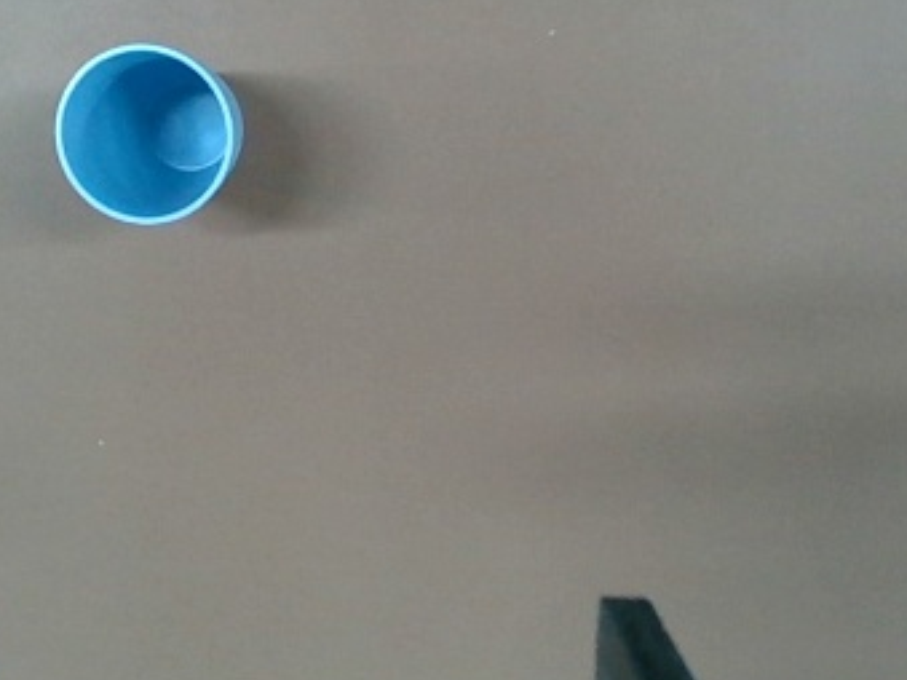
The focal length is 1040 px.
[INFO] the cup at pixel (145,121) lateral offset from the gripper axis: Left: 0.10m.
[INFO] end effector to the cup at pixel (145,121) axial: 0.40m.
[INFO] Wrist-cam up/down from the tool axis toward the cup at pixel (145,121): Up.
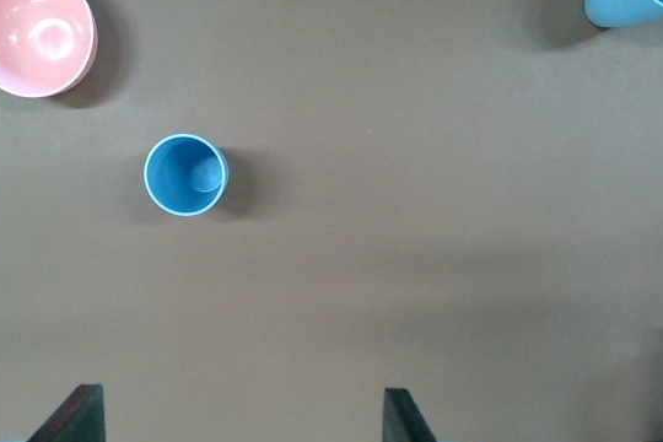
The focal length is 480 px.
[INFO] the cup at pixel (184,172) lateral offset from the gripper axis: Left: 0.10m.
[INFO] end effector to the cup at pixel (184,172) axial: 0.40m.
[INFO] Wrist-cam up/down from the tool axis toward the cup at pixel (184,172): Up.
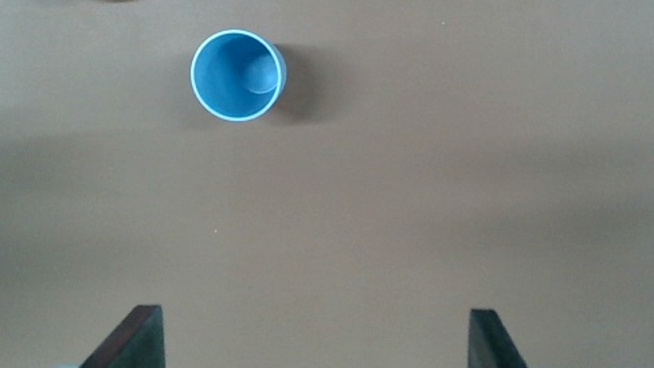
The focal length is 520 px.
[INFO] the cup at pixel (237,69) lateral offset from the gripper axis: Left: 0.11m.
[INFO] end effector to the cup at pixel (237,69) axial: 0.39m.
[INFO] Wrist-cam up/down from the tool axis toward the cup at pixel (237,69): Up.
